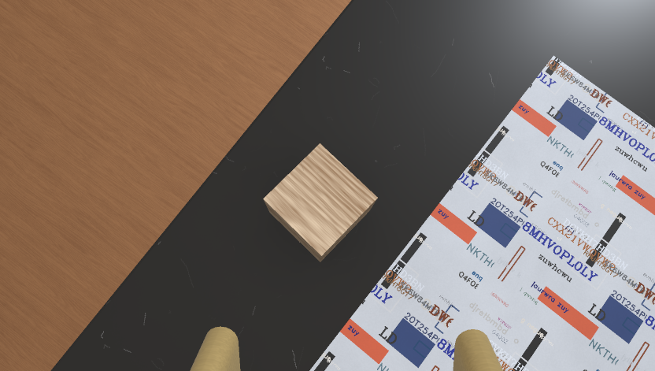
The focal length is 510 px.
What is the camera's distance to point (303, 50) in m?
1.244

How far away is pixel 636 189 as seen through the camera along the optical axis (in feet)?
0.989

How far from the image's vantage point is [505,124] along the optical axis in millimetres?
308

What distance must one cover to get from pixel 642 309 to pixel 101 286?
1.070 m

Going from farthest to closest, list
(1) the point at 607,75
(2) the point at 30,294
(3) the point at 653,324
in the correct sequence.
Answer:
(2) the point at 30,294, (1) the point at 607,75, (3) the point at 653,324

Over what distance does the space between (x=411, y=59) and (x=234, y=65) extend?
97.9cm

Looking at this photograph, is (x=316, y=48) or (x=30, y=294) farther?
(x=30, y=294)

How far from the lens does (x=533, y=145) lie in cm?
30.6

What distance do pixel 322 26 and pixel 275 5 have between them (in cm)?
12.8

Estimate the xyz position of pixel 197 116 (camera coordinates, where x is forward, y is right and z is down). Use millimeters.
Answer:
(1199, -305, -161)

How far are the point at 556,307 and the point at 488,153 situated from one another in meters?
0.095

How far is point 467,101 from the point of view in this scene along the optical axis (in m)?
0.311

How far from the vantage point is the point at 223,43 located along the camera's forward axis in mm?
1242

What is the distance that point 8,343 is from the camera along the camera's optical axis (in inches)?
42.42

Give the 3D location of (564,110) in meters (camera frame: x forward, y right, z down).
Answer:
(0.311, 0.144, -0.046)

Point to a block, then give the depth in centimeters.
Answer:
(320,202), 25.3 centimeters

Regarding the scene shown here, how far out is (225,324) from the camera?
278mm

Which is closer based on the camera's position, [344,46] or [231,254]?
[231,254]
